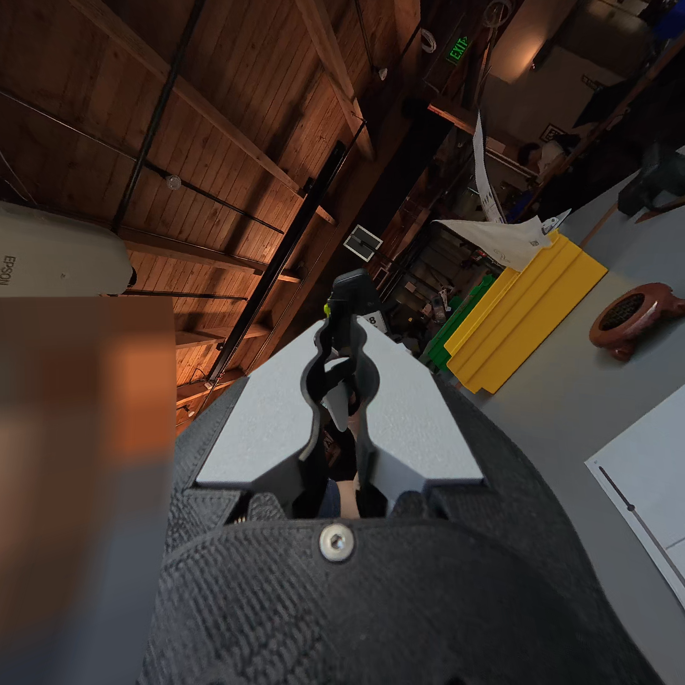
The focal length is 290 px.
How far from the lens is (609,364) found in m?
0.31

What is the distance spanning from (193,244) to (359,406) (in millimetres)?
3637

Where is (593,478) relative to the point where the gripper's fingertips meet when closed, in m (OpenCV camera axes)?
(0.209, 0.126, 0.085)

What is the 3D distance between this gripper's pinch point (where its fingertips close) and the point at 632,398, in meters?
0.29

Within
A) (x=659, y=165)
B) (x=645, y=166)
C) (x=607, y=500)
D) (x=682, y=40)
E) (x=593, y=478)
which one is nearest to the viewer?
(x=607, y=500)

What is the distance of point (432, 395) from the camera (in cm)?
8.6

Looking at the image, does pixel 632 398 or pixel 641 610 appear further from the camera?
pixel 632 398

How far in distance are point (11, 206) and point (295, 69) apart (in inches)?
115.22

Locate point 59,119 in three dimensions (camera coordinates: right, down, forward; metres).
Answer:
(-1.770, -1.395, 1.797)

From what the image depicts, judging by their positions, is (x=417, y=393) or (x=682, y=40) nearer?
(x=417, y=393)

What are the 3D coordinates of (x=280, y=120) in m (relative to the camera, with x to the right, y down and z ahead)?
(-0.690, -2.475, 3.203)

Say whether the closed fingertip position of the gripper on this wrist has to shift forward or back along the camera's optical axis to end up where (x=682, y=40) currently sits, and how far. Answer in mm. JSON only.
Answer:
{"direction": "forward", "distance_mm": 1131}

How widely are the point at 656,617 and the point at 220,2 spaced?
3458mm

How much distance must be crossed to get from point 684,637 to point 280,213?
4.72 m

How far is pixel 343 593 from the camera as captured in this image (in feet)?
0.14

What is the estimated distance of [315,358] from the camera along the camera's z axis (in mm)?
104

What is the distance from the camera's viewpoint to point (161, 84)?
211.6cm

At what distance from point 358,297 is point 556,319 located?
375 millimetres

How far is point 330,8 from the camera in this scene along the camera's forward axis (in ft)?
9.40

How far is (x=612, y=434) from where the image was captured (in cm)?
24.8

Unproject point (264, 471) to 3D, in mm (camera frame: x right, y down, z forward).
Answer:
(-18, 29, 65)

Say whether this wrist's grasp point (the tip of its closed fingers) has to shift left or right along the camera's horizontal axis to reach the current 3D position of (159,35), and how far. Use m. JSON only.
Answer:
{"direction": "left", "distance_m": 1.241}

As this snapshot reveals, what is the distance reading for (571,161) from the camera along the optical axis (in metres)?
2.32

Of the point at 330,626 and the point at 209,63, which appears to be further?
the point at 209,63

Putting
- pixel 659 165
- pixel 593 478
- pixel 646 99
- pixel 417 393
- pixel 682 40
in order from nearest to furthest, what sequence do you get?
1. pixel 417 393
2. pixel 593 478
3. pixel 659 165
4. pixel 682 40
5. pixel 646 99

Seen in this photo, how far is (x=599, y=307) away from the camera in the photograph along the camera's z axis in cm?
40.4

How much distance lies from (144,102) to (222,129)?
548mm
